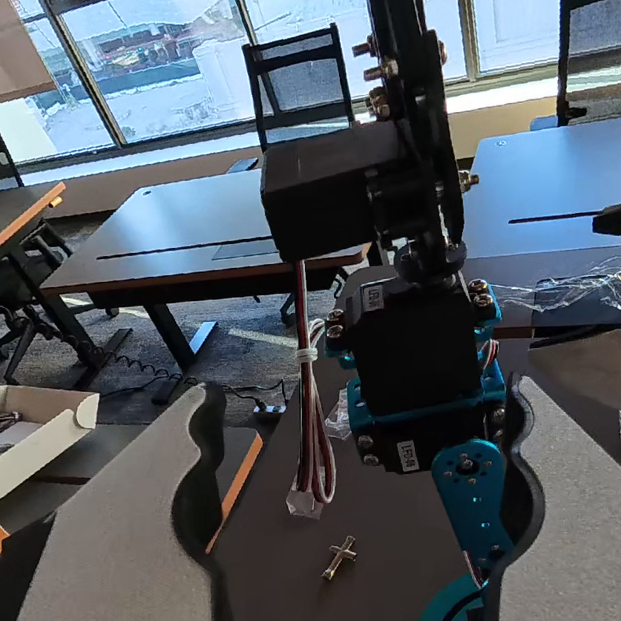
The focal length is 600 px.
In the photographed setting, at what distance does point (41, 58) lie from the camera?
4238 millimetres

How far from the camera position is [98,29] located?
4.232m

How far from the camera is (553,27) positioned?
3384 mm

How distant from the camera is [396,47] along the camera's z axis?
0.147m

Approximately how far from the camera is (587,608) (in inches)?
2.61

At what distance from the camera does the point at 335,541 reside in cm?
51.9

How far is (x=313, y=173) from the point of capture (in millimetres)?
166
